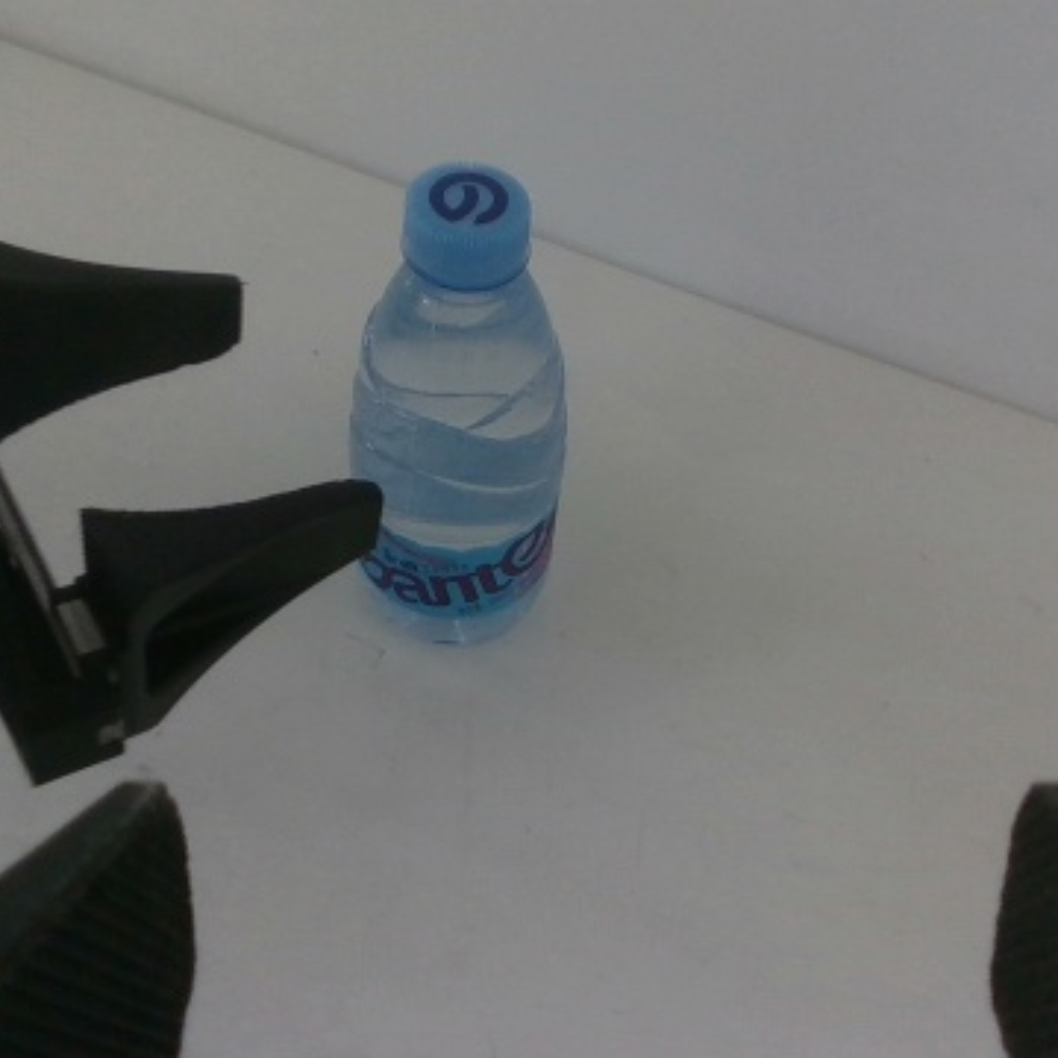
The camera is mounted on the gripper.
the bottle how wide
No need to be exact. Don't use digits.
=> sixty millimetres
